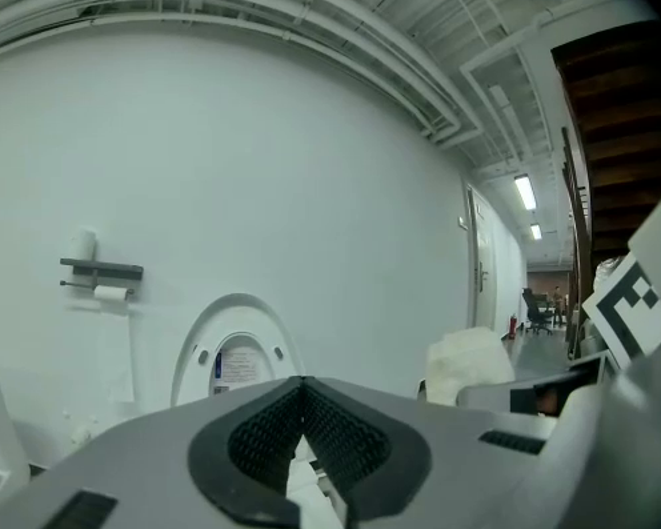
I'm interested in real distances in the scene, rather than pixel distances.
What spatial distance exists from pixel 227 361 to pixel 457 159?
9.869ft

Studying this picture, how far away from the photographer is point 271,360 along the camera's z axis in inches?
23.07

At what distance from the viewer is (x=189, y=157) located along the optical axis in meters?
0.651

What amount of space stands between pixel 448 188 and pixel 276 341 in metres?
2.127

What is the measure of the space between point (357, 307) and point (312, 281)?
30.2 cm

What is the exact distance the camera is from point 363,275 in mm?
1084

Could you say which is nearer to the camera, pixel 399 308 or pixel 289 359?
pixel 289 359

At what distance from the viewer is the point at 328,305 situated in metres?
0.942

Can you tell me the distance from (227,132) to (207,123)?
0.102 metres

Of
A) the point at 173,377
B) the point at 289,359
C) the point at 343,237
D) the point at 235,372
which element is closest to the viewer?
the point at 173,377

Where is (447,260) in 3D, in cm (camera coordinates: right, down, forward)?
(101.4, -4.7, 167.2)

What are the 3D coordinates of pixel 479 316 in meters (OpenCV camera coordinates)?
(1.693, 0.545, 2.016)

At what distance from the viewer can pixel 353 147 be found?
3.849 feet

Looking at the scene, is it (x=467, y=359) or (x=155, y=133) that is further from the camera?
(x=155, y=133)

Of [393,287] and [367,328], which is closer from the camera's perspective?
[367,328]

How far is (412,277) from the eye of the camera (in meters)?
1.342

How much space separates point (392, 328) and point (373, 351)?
0.193 m

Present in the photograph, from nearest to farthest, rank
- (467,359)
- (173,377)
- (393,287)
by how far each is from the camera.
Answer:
1. (467,359)
2. (173,377)
3. (393,287)

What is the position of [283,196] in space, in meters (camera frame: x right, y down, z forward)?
(-0.206, -0.310, 0.870)

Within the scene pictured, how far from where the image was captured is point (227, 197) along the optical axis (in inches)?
28.63

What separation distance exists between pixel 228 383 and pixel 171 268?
451mm

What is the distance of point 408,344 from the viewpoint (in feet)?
4.173

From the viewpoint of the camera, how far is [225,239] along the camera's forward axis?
0.708 m
